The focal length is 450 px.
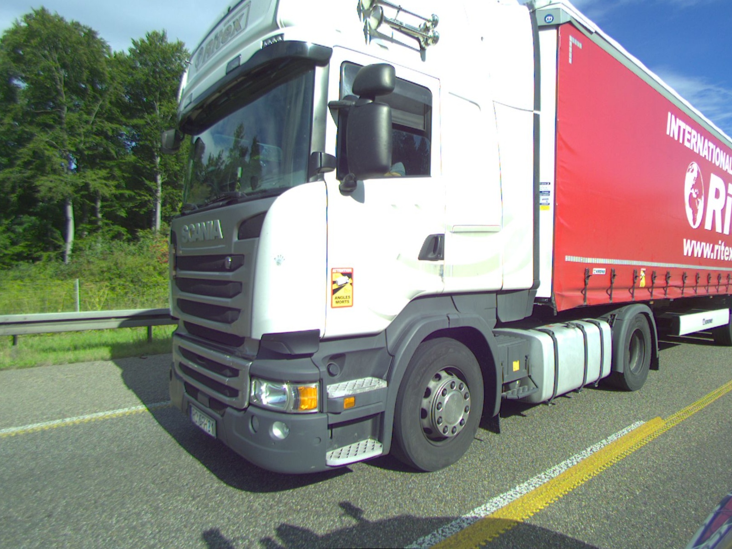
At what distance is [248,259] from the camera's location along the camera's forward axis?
9.90 feet

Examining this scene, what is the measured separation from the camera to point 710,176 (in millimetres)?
7486

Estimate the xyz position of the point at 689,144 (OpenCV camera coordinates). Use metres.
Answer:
(4.77, -1.84, 6.57)

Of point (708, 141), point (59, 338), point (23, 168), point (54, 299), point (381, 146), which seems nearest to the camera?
point (381, 146)

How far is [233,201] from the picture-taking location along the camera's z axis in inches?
134

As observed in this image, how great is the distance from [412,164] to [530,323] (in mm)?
2213

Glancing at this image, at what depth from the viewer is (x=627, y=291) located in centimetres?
540

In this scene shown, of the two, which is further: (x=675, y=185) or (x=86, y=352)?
(x=86, y=352)

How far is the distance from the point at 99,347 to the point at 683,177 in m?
10.0

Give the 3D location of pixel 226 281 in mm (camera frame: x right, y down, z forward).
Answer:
(-1012, 49, 3321)

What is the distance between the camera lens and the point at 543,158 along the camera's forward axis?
4.08 m

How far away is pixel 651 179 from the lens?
577cm

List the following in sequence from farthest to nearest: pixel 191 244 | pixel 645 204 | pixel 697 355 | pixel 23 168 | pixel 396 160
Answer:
1. pixel 23 168
2. pixel 697 355
3. pixel 645 204
4. pixel 191 244
5. pixel 396 160

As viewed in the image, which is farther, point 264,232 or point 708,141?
point 708,141

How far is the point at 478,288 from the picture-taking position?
368cm

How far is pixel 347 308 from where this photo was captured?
288cm

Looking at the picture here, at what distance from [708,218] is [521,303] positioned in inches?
217

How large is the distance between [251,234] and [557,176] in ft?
9.81

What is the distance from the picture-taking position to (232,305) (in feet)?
10.7

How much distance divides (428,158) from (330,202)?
3.63 feet

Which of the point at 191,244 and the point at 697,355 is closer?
the point at 191,244

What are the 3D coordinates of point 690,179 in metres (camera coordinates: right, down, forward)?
(4.93, -1.38, 6.76)

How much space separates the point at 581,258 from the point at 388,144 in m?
2.89
